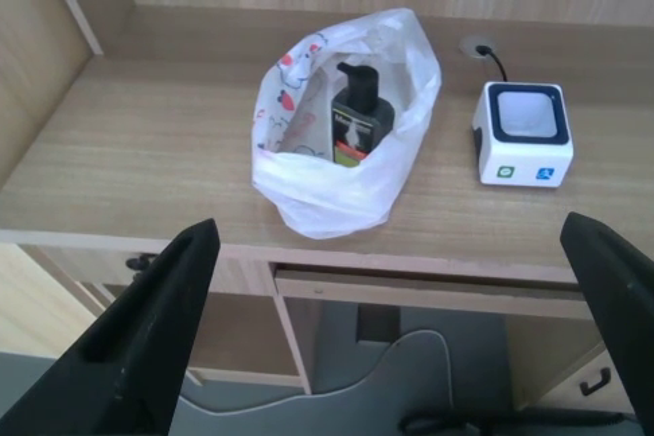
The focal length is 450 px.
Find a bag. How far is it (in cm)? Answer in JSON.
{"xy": [334, 199], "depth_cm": 44.5}
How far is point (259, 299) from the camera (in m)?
1.105
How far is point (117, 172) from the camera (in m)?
0.540
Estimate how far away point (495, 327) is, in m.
1.190
